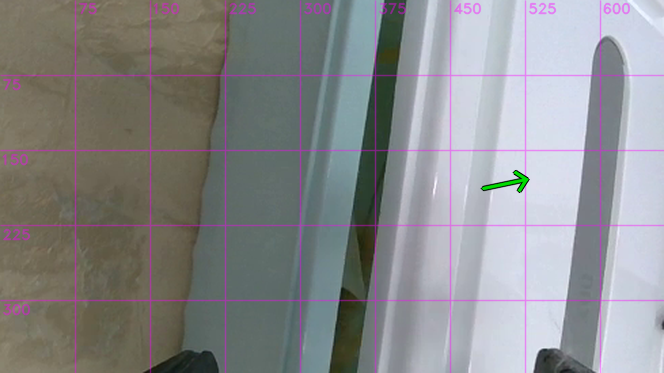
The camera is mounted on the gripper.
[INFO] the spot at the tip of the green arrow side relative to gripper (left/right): Right
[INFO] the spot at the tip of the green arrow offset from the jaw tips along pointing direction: 8.2 cm
